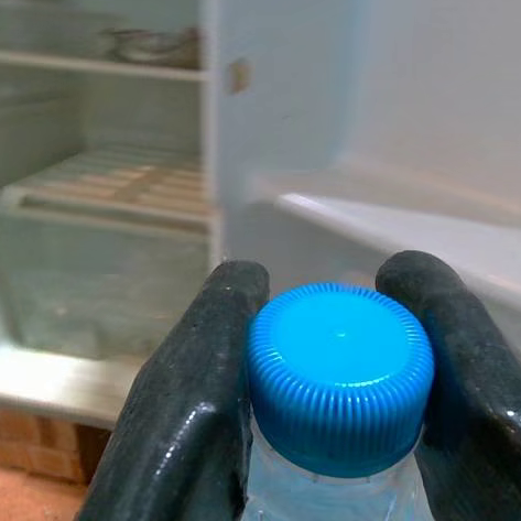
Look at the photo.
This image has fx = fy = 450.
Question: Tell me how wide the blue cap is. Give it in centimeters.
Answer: 2.7 centimetres

